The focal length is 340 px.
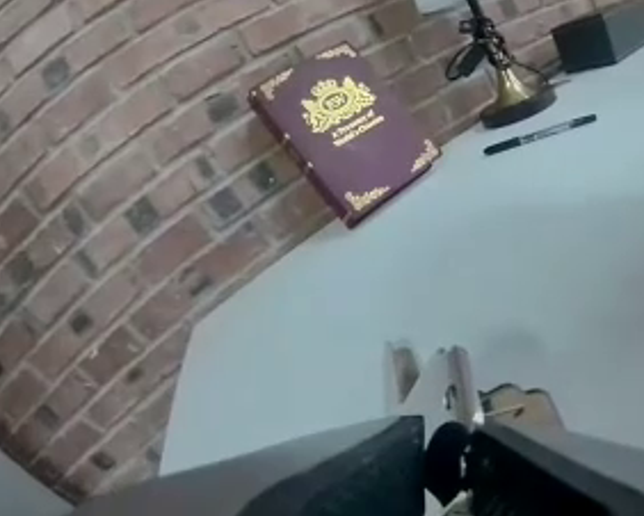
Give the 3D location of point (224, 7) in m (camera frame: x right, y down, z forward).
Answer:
(-0.160, -0.346, 0.443)

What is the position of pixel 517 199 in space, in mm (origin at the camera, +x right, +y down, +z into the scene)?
(165, -51, 259)

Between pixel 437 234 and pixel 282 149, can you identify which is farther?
pixel 282 149

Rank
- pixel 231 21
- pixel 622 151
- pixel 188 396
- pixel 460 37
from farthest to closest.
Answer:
pixel 460 37
pixel 231 21
pixel 188 396
pixel 622 151

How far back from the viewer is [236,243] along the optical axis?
52.9 cm

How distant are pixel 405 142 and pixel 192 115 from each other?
0.296 meters

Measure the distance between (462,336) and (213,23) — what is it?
0.516 metres

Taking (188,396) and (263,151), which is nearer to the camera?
(188,396)

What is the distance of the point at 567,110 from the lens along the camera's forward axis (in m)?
0.351

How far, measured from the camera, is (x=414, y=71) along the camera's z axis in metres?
0.516

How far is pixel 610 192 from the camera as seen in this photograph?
0.609ft

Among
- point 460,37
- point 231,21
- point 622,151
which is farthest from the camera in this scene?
point 460,37

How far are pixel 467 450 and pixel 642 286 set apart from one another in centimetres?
12.5

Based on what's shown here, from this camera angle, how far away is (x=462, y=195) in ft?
1.091

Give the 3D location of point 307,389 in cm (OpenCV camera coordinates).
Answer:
(-1.3, 9.1, 24.1)

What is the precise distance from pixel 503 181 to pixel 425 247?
110 mm

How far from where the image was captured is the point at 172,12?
1.413ft

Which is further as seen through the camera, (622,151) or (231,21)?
(231,21)

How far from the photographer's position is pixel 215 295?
0.540 meters

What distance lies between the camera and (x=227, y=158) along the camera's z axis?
49.8 centimetres

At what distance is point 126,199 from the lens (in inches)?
19.03

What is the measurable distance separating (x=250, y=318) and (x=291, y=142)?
0.215 metres

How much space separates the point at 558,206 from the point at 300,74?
371mm
